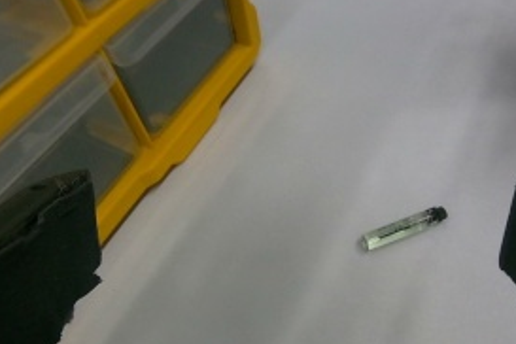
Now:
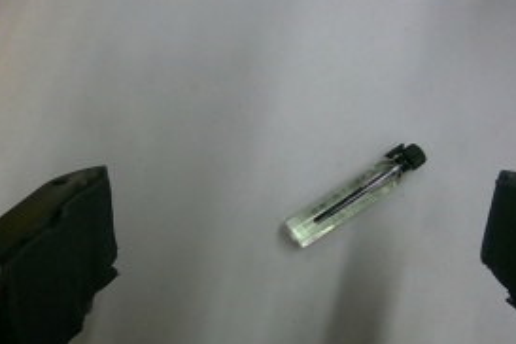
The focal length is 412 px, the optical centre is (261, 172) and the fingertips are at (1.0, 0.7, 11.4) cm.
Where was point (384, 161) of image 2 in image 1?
[423, 213]
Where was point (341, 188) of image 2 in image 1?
[397, 222]
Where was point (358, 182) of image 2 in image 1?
[406, 221]
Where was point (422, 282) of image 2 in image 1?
[439, 283]
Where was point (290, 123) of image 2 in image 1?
[372, 188]
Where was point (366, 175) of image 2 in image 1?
[411, 218]
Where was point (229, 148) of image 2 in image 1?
[336, 195]
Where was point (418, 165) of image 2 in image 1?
[442, 218]
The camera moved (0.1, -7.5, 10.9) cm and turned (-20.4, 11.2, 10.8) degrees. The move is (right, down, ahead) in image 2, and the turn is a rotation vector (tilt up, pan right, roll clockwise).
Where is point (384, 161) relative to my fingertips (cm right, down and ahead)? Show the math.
In image 1: (423, 213)
Lens distortion: small
Without the rotation = (423, 213) rotated by (20.4, -11.2, -10.8) degrees = (331, 42)
Shift in y = 42 - 161 = -119 px
Pixels from centre = 42 - 172 = -130 px
Depth = (focal length * move down - pixels from centre * move ahead) / shift = (412 * (-7.5) - (-130) * 10.9) / (-119) = (-3090 - (-1417)) / (-119) = -1673 / (-119) = 14.1 cm
Right of the camera = (x - centre x) * depth / focal length = (384 - 261) * 14.1 / 412 = 4.2 cm
Down from the camera = (y - centre y) * depth / focal length = (161 - 172) * 14.1 / 412 = -0.4 cm
Offset = (right, down, depth) - fingertips = (4.2, -0.4, 14.1) - (1.0, 0.7, 11.4) = (3.2, -1.1, 2.7) cm
Is that point where the fingertips would close? no
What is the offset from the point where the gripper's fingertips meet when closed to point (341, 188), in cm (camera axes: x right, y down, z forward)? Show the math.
In image 1: (397, 222)
Lens distortion: small
Without the rotation = (397, 222) rotated by (20.4, -11.2, -10.8) degrees = (307, 56)
Shift in y = 56 - 188 = -132 px
Pixels from centre = 56 - 172 = -116 px
Depth = (focal length * move down - pixels from centre * move ahead) / shift = (412 * (-7.5) - (-116) * 10.9) / (-132) = (-3090 - (-1264.4)) / (-132) = -1825.6 / (-132) = 13.8 cm
Right of the camera = (x - centre x) * depth / focal length = (341 - 261) * 13.8 / 412 = 2.7 cm
Down from the camera = (y - centre y) * depth / focal length = (188 - 172) * 13.8 / 412 = 0.5 cm
Offset = (right, down, depth) - fingertips = (2.7, 0.5, 13.8) - (1.0, 0.7, 11.4) = (1.7, -0.2, 2.4) cm
Is that point where the fingertips would close? no
